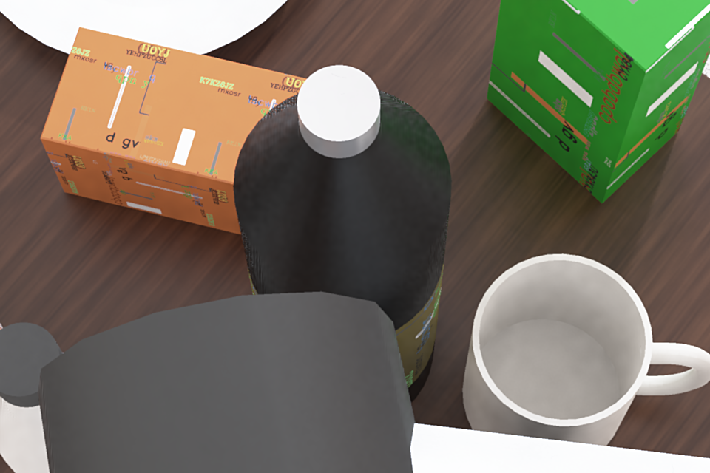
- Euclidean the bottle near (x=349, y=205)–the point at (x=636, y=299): 21.8 centimetres
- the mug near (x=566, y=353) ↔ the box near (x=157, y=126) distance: 24.2 centimetres
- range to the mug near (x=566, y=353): 92.7 centimetres
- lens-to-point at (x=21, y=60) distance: 99.3 centimetres
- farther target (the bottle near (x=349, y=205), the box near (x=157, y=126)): the box
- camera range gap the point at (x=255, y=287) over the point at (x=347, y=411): 28.8 centimetres
